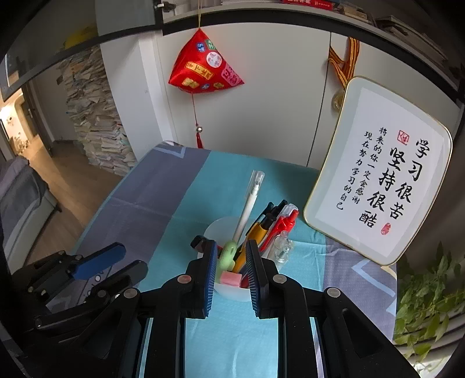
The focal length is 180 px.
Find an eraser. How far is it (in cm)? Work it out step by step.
Location: (231, 278)
Edge pixels: (220, 276), (241, 281)
Size in pixels = √((241 - 220)² + (281 - 276)²) = 22 px
Physical size ≈ 1.8 cm
Distance = focal length × physical size / size in pixels = 180 × 1.8 / 22 = 14.7 cm
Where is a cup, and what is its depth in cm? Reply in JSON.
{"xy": [217, 233], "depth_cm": 16.5}
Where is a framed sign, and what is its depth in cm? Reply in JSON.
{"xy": [381, 174], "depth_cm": 17.5}
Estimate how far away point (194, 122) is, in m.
0.597
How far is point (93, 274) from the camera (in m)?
0.112
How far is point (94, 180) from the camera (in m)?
1.172
